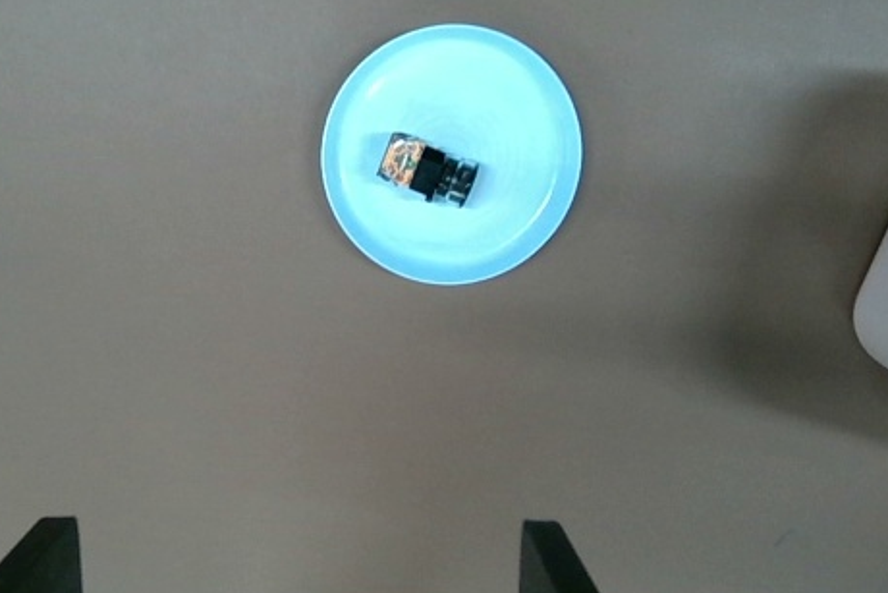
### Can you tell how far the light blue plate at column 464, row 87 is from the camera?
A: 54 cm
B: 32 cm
A

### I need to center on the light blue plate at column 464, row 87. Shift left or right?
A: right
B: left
A

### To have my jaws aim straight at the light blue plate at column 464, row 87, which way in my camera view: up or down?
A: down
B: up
B

